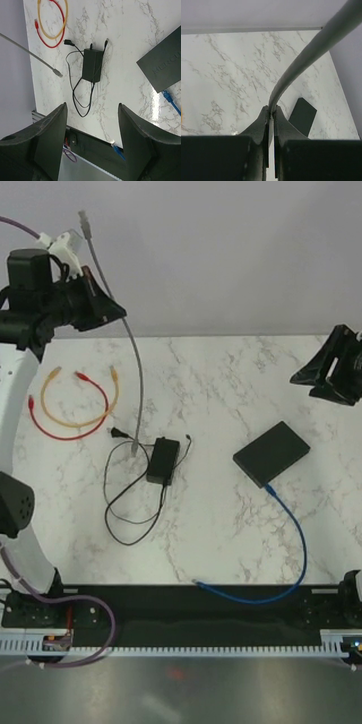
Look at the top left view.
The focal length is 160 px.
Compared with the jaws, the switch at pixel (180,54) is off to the right.
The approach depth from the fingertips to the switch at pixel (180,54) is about 19 cm.
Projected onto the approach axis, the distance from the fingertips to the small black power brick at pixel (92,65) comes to 30 cm.
